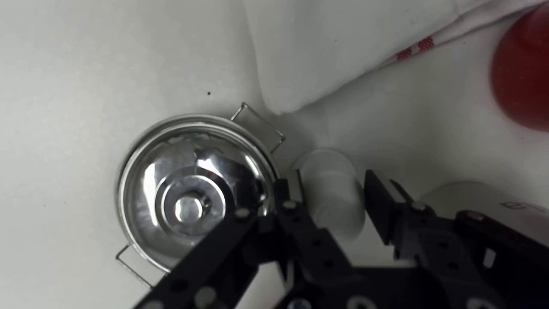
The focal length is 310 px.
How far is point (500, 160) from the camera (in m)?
0.212
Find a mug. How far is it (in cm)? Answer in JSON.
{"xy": [525, 71], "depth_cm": 17.1}
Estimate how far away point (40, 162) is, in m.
0.223
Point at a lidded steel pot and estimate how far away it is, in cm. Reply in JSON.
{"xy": [193, 201], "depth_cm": 17.1}
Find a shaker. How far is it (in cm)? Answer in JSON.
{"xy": [336, 199], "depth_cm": 15.0}
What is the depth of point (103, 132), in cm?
21.8
